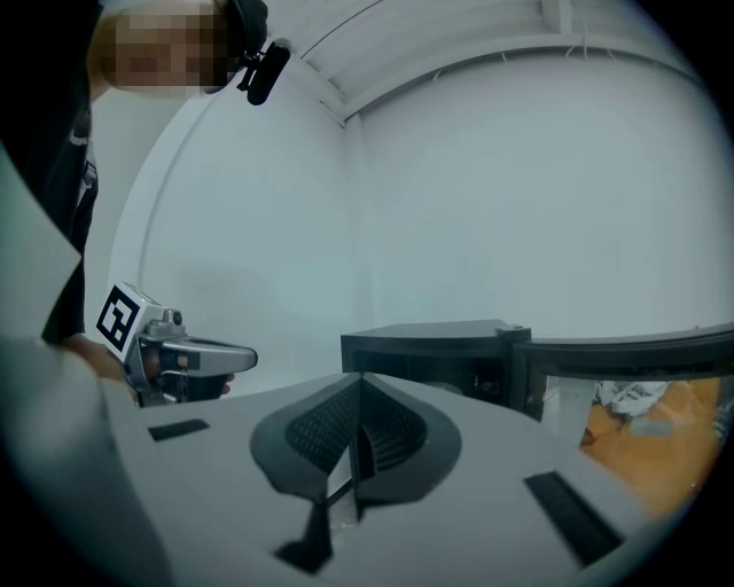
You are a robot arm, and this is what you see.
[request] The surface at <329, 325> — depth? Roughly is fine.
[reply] 84 centimeters.
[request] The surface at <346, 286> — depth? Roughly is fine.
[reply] 98 centimeters.
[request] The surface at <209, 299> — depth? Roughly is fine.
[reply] 44 centimeters.
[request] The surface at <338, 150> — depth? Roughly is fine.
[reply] 110 centimeters.
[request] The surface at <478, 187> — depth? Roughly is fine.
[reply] 68 centimeters.
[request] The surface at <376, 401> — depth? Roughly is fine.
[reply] 8 centimeters.
